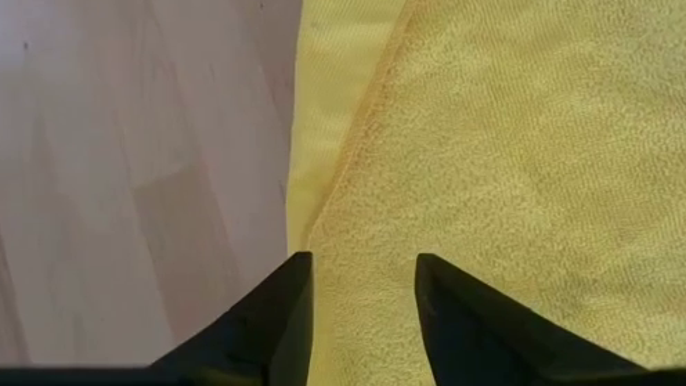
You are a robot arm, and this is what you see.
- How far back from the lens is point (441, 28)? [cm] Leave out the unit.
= 22.5
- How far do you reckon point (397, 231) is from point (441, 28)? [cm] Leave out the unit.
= 10.3
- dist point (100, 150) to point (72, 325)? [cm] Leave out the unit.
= 10.2
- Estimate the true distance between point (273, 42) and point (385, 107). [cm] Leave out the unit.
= 7.2
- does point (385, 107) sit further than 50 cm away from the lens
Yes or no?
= No.
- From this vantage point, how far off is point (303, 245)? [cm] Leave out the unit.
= 22.8
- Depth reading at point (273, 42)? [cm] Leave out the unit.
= 24.3
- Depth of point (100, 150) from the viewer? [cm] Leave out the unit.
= 25.8
